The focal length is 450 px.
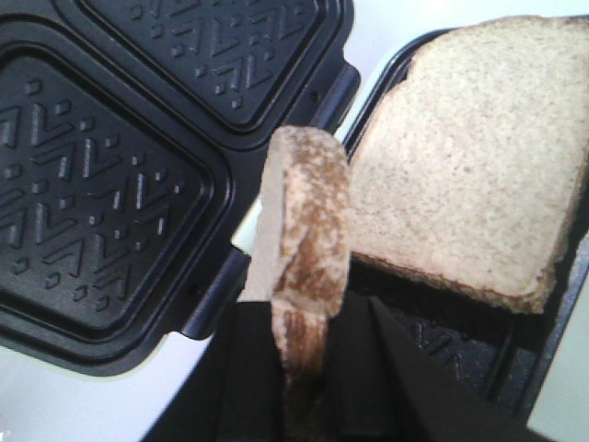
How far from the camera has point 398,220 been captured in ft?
0.629

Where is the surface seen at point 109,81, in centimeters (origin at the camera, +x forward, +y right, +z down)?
(20.6, -8.2, -5.8)

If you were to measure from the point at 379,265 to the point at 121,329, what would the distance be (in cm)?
12.9

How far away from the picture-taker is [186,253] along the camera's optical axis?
0.235 m

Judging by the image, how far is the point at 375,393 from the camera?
0.312 feet

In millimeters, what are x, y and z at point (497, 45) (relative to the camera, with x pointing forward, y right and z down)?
(212, 95, -76)

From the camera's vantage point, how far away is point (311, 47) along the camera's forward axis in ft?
0.873

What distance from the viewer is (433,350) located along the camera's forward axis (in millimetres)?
171

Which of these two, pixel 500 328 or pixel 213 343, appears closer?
pixel 213 343

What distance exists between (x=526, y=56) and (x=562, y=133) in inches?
1.88

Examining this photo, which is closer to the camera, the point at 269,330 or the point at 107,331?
the point at 269,330

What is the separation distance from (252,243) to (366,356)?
0.151 metres

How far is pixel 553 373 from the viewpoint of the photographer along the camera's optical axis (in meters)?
0.145

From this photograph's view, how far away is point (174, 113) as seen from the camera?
0.736 feet

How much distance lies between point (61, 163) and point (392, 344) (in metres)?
0.167

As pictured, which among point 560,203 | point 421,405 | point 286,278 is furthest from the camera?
point 560,203

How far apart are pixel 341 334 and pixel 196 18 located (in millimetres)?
181

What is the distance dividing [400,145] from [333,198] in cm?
11.7

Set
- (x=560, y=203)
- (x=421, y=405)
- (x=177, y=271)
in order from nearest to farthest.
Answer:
(x=421, y=405) → (x=560, y=203) → (x=177, y=271)

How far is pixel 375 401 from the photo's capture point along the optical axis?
0.093 meters

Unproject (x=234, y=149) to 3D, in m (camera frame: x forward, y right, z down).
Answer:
(0.245, -0.031, -0.033)

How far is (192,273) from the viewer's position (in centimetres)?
23.6

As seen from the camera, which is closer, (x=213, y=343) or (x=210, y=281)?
(x=213, y=343)
